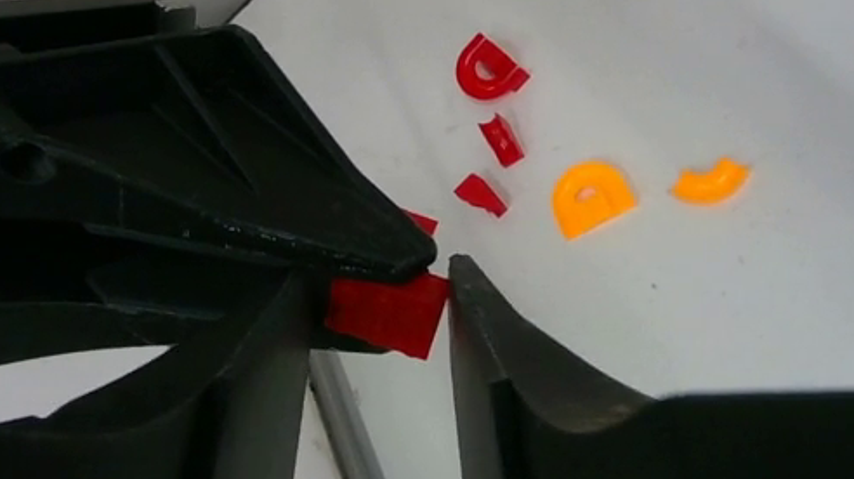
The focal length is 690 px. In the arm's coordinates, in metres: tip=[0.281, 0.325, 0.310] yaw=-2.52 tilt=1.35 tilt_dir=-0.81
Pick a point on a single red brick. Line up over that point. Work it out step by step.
Single red brick: pixel (387, 314)
Going straight down, the gripper lands at: (380, 272)
Offset right in the picture ≈ 0.002 m
Offset up in the picture ≈ -0.010 m
Picture right, in the arm's axes = (cos(yaw), sin(yaw)) = (cos(-2.52), sin(-2.52)) = (-0.813, -0.582)
Picture up, in the arm's axes = (-sin(yaw), cos(yaw)) = (0.582, -0.813)
Move = offset right × picture right + offset up × picture up = 0.002 × (-0.813, -0.582) + (-0.010) × (0.582, -0.813) = (-0.007, 0.007) m
Goal = tip + move = (0.281, 0.325) + (-0.007, 0.007) = (0.274, 0.332) m
Distance to move = √((-0.007)² + 0.007²) = 0.010 m
Lined up before the move (within 0.02 m)? 0.010 < 0.02, so yes
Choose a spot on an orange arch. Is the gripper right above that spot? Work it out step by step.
Orange arch: pixel (592, 196)
Going straight down, the gripper lands at: (380, 272)
Offset right in the picture ≈ -0.025 m, after correcting for the viewing angle (in raw pixels, the point is right of the landing spot)
Offset up in the picture ≈ 0.125 m
Picture right, in the arm's axes = (cos(yaw), sin(yaw)) = (cos(-2.52), sin(-2.52)) = (-0.813, -0.582)
Picture up, in the arm's axes = (-sin(yaw), cos(yaw)) = (0.582, -0.813)
Move = offset right × picture right + offset up × picture up = -0.025 × (-0.813, -0.582) + 0.125 × (0.582, -0.813) = (0.093, -0.087) m
Goal = tip + move = (0.281, 0.325) + (0.093, -0.087) = (0.374, 0.238) m
Distance to move = √(0.093² + (-0.087)²) = 0.127 m
Lined up (within 0.02 m)? 0.127 ≥ 0.02, so no
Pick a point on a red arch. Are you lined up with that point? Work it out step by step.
Red arch: pixel (492, 70)
Going straight down, the gripper lands at: (380, 272)
Offset right in the picture ≈ -0.080 m, after correcting for the viewing angle (in raw pixels, the point is right of the landing spot)
Offset up in the picture ≈ 0.232 m
Picture right, in the arm's axes = (cos(yaw), sin(yaw)) = (cos(-2.52), sin(-2.52)) = (-0.813, -0.582)
Picture up, in the arm's axes = (-sin(yaw), cos(yaw)) = (0.582, -0.813)
Move = offset right × picture right + offset up × picture up = -0.080 × (-0.813, -0.582) + 0.232 × (0.582, -0.813) = (0.200, -0.142) m
Goal = tip + move = (0.281, 0.325) + (0.200, -0.142) = (0.481, 0.183) m
Distance to move = √(0.200² + (-0.142)²) = 0.245 m
Lined up (within 0.02 m)? 0.245 ≥ 0.02, so no
